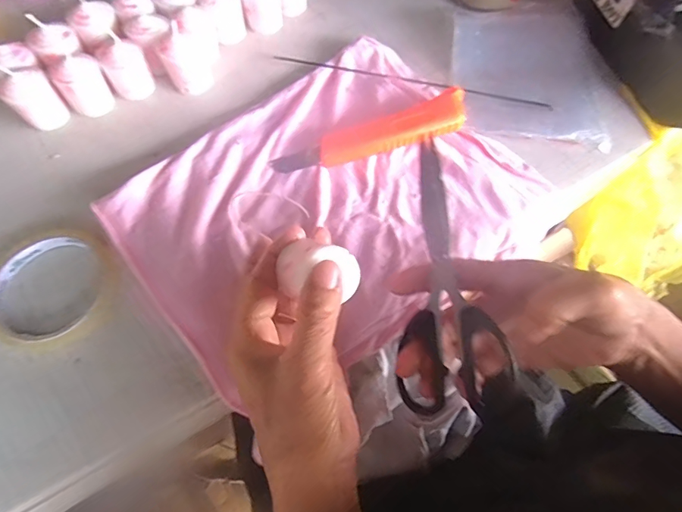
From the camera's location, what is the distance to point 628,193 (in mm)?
397

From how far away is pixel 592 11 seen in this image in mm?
428

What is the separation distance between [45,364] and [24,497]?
8.0 cm

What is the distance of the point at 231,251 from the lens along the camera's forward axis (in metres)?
0.324

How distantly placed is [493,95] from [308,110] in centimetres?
16.7

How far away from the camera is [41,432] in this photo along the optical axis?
0.918ft

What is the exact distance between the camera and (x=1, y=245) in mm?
341

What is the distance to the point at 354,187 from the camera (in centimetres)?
35.6

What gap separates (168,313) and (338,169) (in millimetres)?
173

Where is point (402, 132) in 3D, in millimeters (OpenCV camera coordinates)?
(51, -101, 363)

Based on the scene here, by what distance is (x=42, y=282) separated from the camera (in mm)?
320

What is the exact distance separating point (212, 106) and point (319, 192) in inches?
5.61

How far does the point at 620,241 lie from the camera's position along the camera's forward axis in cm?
42.8

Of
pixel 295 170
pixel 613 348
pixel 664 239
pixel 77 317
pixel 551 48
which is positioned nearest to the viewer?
pixel 613 348

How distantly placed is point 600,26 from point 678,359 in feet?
1.040

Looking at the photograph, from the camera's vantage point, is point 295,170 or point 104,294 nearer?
point 104,294

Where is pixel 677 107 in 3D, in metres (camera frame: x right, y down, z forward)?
(0.303, -0.133, 0.397)

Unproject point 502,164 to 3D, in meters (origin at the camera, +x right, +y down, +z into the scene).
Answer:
(0.134, -0.075, 0.364)

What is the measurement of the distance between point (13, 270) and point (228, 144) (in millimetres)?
185

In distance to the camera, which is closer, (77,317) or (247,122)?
(77,317)

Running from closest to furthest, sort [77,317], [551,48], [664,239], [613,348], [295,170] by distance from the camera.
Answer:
[613,348]
[77,317]
[295,170]
[551,48]
[664,239]

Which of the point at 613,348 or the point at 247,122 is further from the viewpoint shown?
the point at 247,122

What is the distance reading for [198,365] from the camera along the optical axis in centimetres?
29.3
